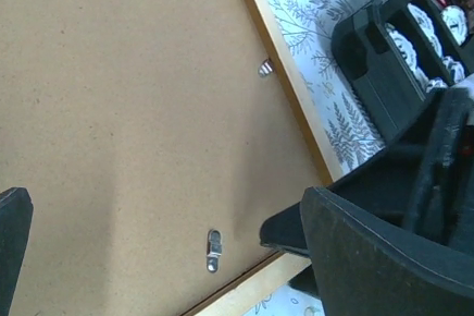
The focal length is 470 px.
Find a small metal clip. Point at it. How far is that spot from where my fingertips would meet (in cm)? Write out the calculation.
Where the fingertips would meet: pixel (168, 193), depth ~ 14.9 cm
Small metal clip: pixel (213, 248), depth ~ 26.9 cm
Ahead = object depth - fingertip depth = 26.9 - 14.9 = 12.0 cm
Right of the fingertips ~ 2.4 cm
Down from the fingertips ~ 4.7 cm
Straight-line distance = sqrt(ahead**2 + right**2 + down**2) = sqrt(12.0**2 + 2.4**2 + 4.7**2) = 13.1 cm
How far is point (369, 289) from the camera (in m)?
0.100
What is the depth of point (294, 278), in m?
0.295
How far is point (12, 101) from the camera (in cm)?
22.9
